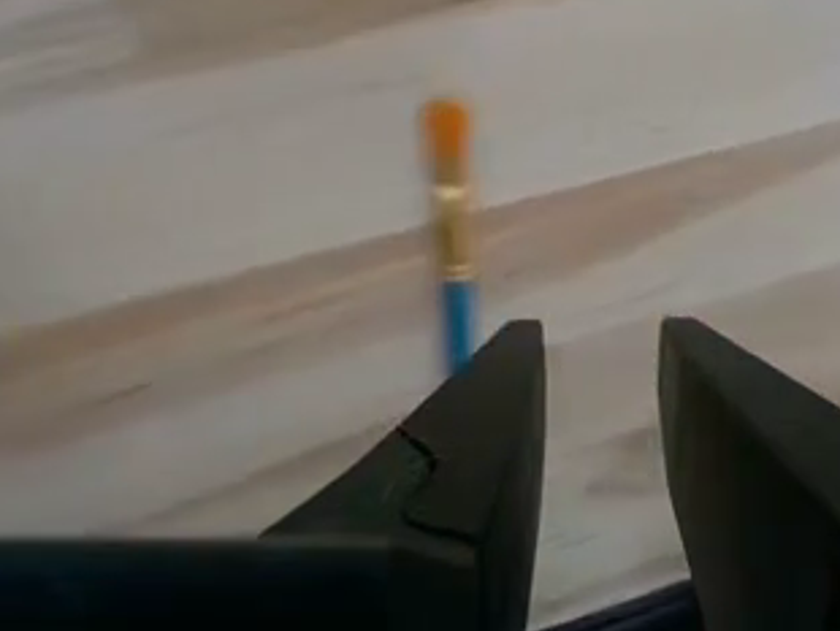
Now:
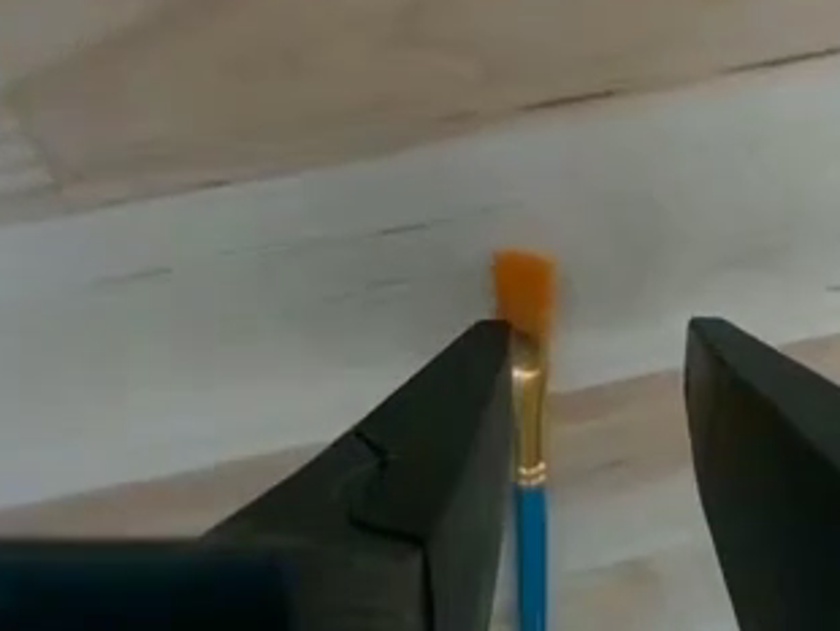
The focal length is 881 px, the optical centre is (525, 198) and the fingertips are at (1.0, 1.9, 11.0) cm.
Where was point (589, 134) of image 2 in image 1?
[492, 19]
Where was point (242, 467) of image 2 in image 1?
[264, 273]
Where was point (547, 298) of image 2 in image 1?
[466, 140]
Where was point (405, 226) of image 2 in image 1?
[370, 84]
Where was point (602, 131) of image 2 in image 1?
[501, 17]
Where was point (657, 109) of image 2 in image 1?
[535, 3]
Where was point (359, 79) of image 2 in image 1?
out of view
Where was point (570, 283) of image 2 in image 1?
[481, 125]
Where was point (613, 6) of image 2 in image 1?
out of view
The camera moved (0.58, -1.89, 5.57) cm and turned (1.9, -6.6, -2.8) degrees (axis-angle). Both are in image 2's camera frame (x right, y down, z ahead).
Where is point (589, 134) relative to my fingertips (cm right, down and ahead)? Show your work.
In image 1: (492, 19)
Lens distortion: small
Without the rotation = (492, 19) rotated by (-1.9, 6.6, 2.8) degrees = (602, 50)
Shift in y = 50 − 134 = -84 px
Pixels from centre = 50 − 198 = -148 px
Depth = (focal length × move down − pixels from centre × move ahead) ÷ shift = (881 × (-1.89) − (-148) × 5.57) ÷ (-84) = (-1665.09 − (-824.36)) ÷ (-84) = -840.73 ÷ (-84) = 10.0 cm
Right of the camera = (x − centre x) × depth ÷ focal length = (589 − 525) × 10.0 ÷ 881 = 0.7 cm
Down from the camera = (y − centre y) × depth ÷ focal length = (134 − 198) × 10.0 ÷ 881 = -0.7 cm
Offset = (right, down, depth) − fingertips = (0.7, -0.7, 10.0) − (1.0, 1.9, 11.0) = (-0.3, -2.6, -1.0) cm
If I closed now, would that point be between the fingertips? no
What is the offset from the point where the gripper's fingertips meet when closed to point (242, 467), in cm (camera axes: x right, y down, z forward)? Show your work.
In image 1: (264, 273)
Lens distortion: small
Without the rotation = (264, 273) rotated by (-1.9, 6.6, 2.8) degrees = (367, 290)
Shift in y = 290 − 467 = -177 px
Pixels from centre = 290 − 198 = 92 px
Depth = (focal length × move down − pixels from centre × move ahead) ÷ shift = (881 × (-1.89) − 92 × 5.57) ÷ (-177) = (-1665.09 − 512.44) ÷ (-177) = -2177.53 ÷ (-177) = 12.3 cm
Right of the camera = (x − centre x) × depth ÷ focal length = (242 − 525) × 12.3 ÷ 881 = -4.0 cm
Down from the camera = (y − centre y) × depth ÷ focal length = (467 − 198) × 12.3 ÷ 881 = 3.8 cm
Offset = (right, down, depth) − fingertips = (-4.0, 3.8, 12.3) − (1.0, 1.9, 11.0) = (-5.0, 1.9, 1.3) cm
If I closed now, would that point be between the fingertips? no
